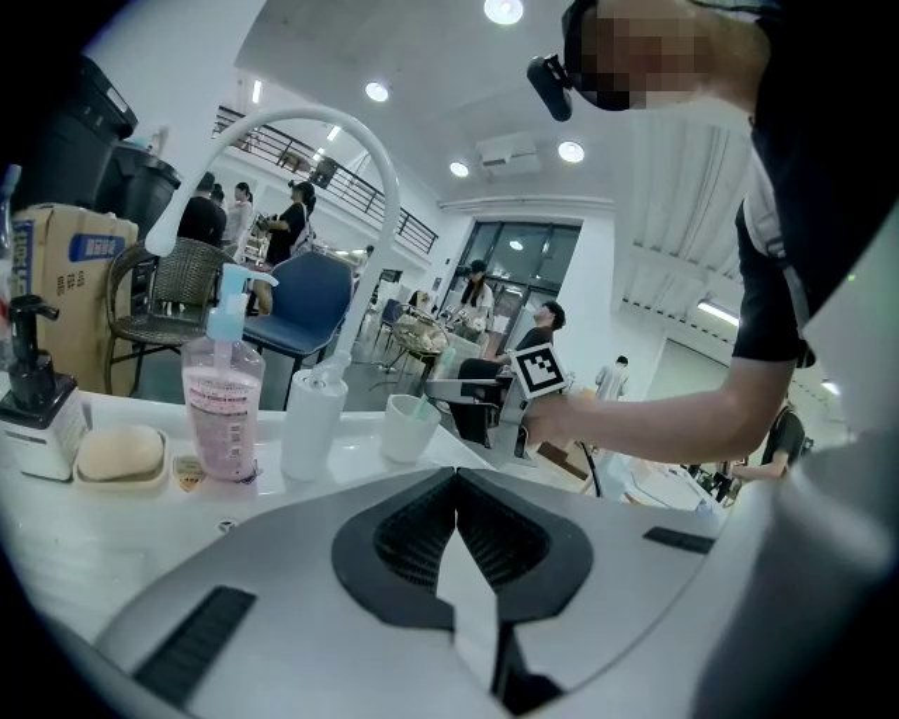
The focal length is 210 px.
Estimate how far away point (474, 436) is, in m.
0.313
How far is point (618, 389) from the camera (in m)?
2.629
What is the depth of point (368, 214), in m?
4.662
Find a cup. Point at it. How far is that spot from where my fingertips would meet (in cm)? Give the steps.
Where the fingertips would meet: at (464, 457), depth ≈ 11.0 cm
Cup: at (409, 424), depth ≈ 27.4 cm
Ahead = object depth − fingertip depth = 27.4 − 11.0 = 16.4 cm
Right of the fingertips ≈ -6.2 cm
Down from the fingertips ≈ 3.3 cm
Straight-line distance = √(ahead² + right² + down²) = √(16.4² + (-6.2)² + 3.3²) = 17.8 cm
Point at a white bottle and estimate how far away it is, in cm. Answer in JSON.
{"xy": [311, 421], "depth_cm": 17.5}
